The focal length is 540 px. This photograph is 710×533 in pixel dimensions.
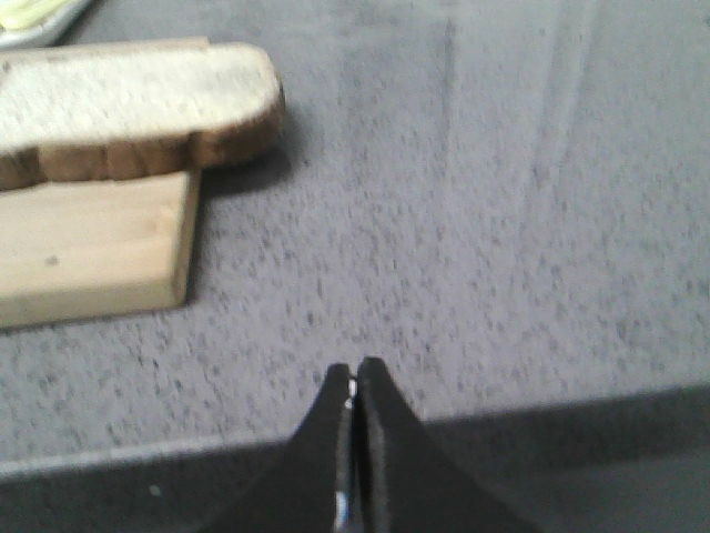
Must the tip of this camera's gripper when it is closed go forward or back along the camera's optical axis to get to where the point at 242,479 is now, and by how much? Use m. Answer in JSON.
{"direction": "forward", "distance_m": 0.041}

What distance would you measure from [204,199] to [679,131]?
242 millimetres

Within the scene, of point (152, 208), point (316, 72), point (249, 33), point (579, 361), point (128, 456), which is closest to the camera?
point (128, 456)

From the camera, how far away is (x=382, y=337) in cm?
18.1

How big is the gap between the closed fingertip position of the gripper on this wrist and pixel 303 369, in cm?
5.8

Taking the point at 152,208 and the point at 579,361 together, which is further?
the point at 152,208

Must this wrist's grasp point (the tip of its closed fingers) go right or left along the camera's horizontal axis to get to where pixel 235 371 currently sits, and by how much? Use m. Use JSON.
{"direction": "left", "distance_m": 0.039}

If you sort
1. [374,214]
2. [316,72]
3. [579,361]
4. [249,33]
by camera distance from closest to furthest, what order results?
[579,361]
[374,214]
[316,72]
[249,33]

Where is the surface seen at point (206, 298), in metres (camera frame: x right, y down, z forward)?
(-0.052, 0.016, 0.198)

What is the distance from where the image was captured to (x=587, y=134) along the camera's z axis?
0.28m

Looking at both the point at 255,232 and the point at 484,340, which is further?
the point at 255,232

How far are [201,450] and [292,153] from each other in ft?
0.54

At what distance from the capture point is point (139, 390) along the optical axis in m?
0.17

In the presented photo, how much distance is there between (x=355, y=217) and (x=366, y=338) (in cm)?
6.9

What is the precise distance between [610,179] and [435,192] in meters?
0.08

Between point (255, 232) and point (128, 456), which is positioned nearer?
point (128, 456)

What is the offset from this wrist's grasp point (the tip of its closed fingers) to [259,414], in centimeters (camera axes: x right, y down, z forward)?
(-3.0, 1.5, 4.3)

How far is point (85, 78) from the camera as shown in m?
0.27

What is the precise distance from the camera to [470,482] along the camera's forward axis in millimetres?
71

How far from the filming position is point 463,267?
0.21m

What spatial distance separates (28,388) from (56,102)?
0.14 metres

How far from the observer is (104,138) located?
0.728 ft

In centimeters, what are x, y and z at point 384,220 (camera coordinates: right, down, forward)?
(1.4, -1.4, 23.2)

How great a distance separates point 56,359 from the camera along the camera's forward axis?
0.18 m

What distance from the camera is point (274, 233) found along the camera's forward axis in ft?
0.74

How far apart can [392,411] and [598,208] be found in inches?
7.12

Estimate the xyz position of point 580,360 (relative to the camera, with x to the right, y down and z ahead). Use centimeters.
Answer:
(7.2, 3.3, 17.2)
